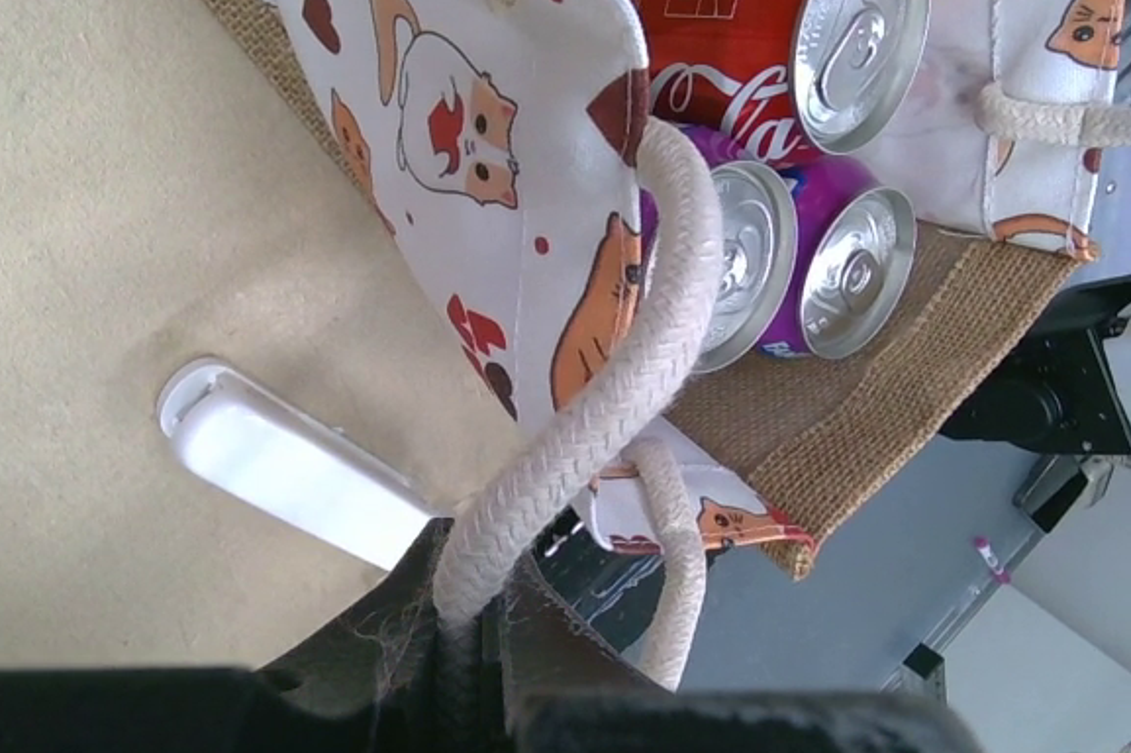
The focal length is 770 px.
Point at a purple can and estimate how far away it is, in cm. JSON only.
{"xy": [761, 220], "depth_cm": 19.2}
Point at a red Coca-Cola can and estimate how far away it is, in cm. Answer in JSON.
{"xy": [783, 30], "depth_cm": 17.5}
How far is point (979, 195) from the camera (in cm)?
23.0
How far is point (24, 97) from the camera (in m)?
0.19
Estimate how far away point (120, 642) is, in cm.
27.2
